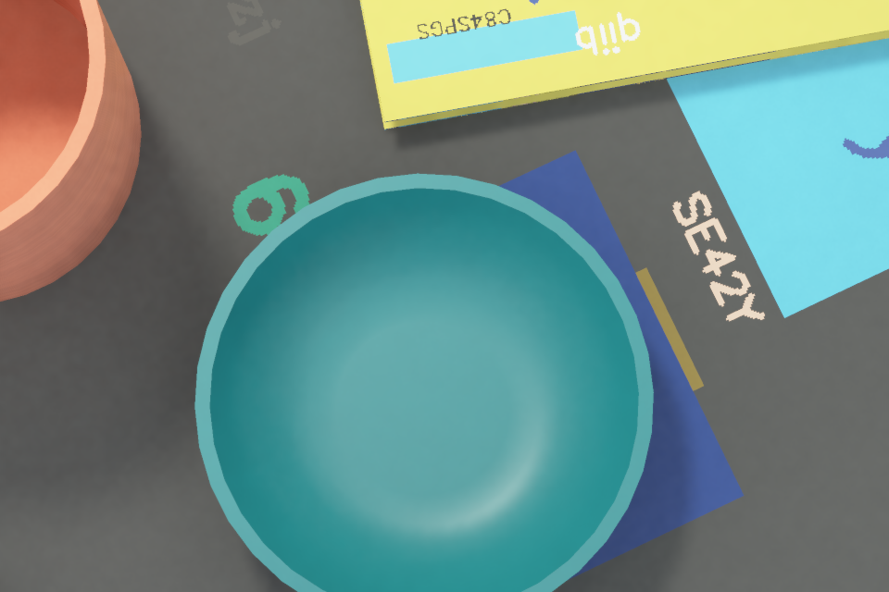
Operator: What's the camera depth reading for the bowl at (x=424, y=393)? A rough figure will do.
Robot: ~57 cm
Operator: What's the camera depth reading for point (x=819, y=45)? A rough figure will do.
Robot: ~58 cm
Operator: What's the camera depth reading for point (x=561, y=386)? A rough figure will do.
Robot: ~56 cm
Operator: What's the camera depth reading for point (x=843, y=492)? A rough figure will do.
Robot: ~57 cm
